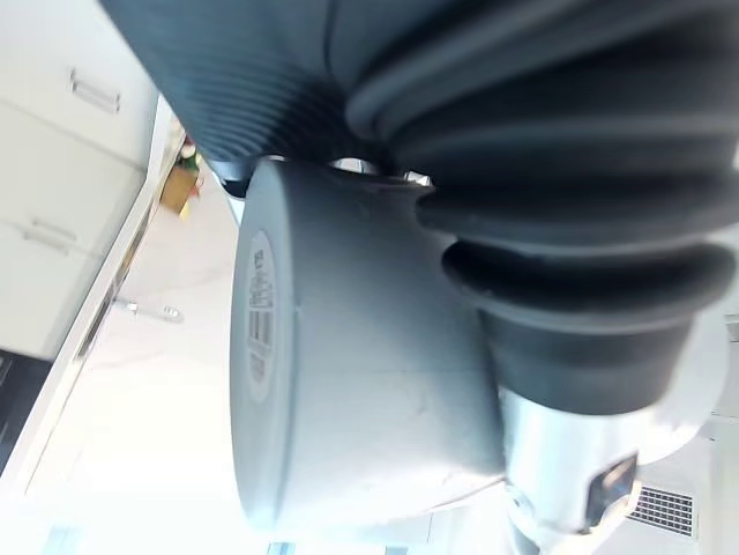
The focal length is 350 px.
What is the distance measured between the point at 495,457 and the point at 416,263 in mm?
44

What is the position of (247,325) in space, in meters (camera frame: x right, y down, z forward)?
(-0.034, 0.010, 0.090)

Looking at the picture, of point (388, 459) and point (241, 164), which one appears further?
point (241, 164)

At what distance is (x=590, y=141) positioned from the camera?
1.89 inches

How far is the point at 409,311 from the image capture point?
0.070 m

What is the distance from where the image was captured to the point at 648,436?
7.7cm

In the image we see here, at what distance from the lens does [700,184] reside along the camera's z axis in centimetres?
4.9

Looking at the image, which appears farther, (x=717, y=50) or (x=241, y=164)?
(x=241, y=164)

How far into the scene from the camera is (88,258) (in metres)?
1.205

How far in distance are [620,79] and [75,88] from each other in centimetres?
146.7

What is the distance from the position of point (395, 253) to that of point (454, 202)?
0.019 metres

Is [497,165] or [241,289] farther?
[241,289]

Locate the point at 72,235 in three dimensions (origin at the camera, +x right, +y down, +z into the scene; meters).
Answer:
(-1.032, -0.169, 1.179)

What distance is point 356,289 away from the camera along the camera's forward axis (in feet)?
0.226

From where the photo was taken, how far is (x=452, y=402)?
7.0 centimetres

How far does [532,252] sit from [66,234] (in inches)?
61.18

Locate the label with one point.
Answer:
[260,316]

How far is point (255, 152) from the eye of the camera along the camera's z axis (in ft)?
0.279
